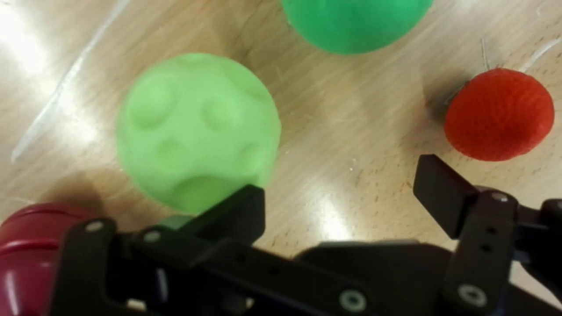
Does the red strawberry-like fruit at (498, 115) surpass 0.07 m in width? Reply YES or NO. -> NO.
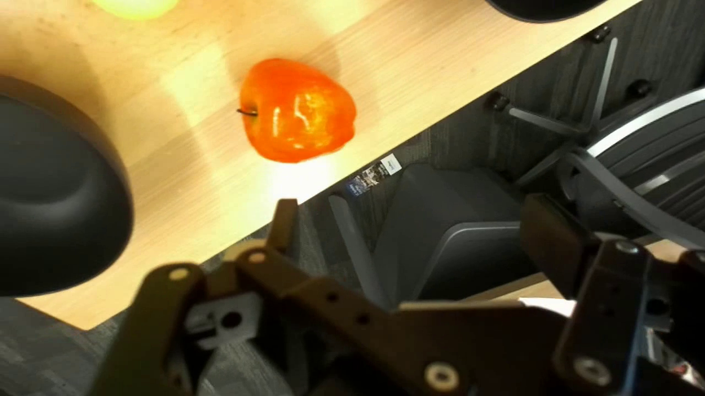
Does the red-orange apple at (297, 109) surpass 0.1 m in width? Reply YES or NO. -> NO.
